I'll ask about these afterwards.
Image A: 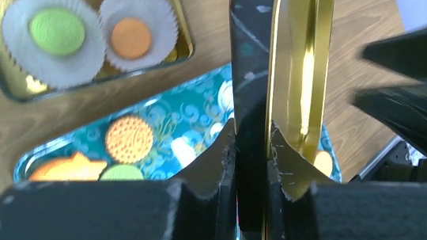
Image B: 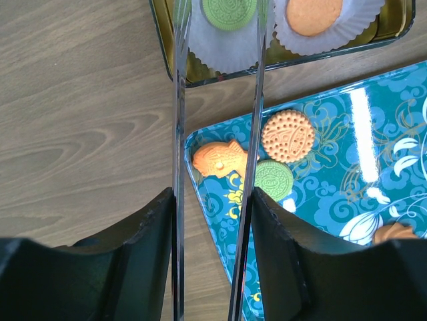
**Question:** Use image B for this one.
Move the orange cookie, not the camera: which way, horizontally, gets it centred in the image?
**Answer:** left

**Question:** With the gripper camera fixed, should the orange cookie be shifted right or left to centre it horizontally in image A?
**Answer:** right

